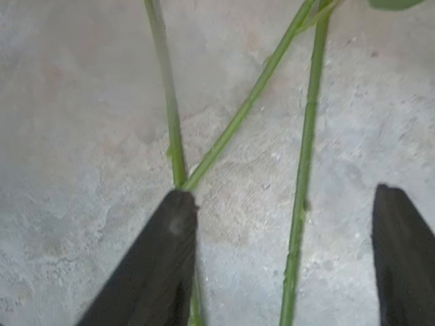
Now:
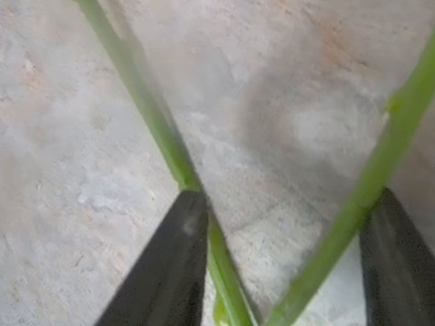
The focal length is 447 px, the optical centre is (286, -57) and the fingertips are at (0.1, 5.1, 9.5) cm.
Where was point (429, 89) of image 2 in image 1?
[280, 62]
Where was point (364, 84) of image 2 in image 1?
[258, 58]
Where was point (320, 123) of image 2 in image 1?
[237, 71]
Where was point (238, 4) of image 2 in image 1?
[217, 16]
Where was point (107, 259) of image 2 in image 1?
[105, 133]
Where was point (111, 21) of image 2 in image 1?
[155, 10]
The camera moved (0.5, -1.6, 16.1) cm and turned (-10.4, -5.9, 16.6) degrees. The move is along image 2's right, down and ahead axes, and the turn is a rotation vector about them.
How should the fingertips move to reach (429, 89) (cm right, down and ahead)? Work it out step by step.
Match in image 1: (280, 62)
Lens distortion: small, but non-square pixels can throw off triangulation
Depth by eye ≈ 9.0 cm
Right of the camera ≈ 2.9 cm
Down from the camera ≈ 2.7 cm
Offset = (right, down, depth) - fingertips = (2.9, 2.7, 9.0) - (0.1, 5.1, 9.5) = (2.8, -2.4, -0.5) cm
If I closed now, would that point be between the fingertips? no
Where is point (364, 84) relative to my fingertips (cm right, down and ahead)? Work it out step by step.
Match in image 1: (258, 58)
Lens distortion: small
Corrected for the turn = (258, 58) rotated by (10.4, 5.9, -16.6) degrees = (325, -28)
Shift in y = -28 - 84 = -112 px
Pixels from centre = -28 - (-57) = 29 px
Depth = (focal length × move down - pixels from centre × move ahead) / shift = (447 × (-1.6) - 29 × 16.1) / (-112) = (-715.2 - 466.9) / (-112) = -1182.1 / (-112) = 10.6 cm
Right of the camera ≈ 1.8 cm
Down from the camera ≈ 3.1 cm
Offset = (right, down, depth) - fingertips = (1.8, 3.1, 10.6) - (0.1, 5.1, 9.5) = (1.7, -2.0, 1.1) cm
If I closed now, would that point be between the fingertips? no
